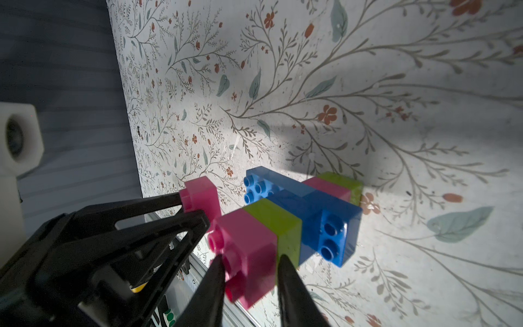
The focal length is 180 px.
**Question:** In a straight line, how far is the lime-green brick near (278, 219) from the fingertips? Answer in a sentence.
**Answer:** The distance separating the lime-green brick near (278, 219) from the fingertips is 1.0in.

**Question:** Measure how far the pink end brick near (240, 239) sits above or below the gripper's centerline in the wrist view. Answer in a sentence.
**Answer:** From the hand camera's perspective, the pink end brick near (240, 239) is offset from the gripper centerline by 0.7in up.

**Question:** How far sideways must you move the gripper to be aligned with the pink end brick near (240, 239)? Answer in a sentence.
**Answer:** In the left-right direction, the pink end brick near (240, 239) is displaced from the claw by 0.3in left.

